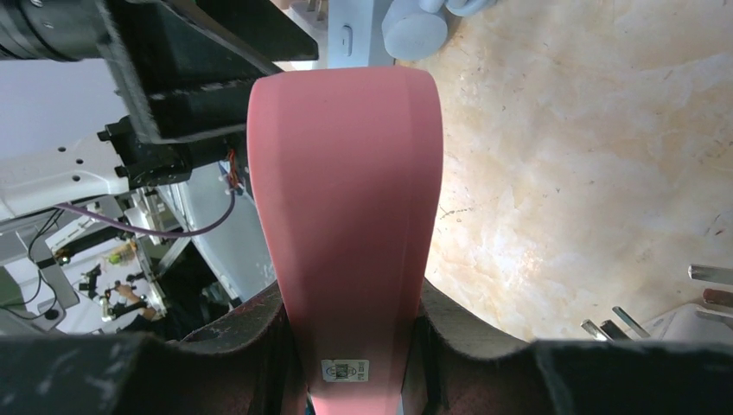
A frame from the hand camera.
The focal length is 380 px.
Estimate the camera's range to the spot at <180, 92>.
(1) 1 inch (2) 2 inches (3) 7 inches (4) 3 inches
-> 3
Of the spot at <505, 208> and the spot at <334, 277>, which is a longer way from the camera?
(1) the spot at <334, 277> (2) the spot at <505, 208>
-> 2
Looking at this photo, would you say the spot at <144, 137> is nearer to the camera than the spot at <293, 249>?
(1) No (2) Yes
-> 1
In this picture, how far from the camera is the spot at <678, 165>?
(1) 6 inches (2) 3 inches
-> 1
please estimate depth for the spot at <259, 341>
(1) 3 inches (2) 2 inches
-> 1
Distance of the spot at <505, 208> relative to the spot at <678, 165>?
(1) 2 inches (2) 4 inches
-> 2
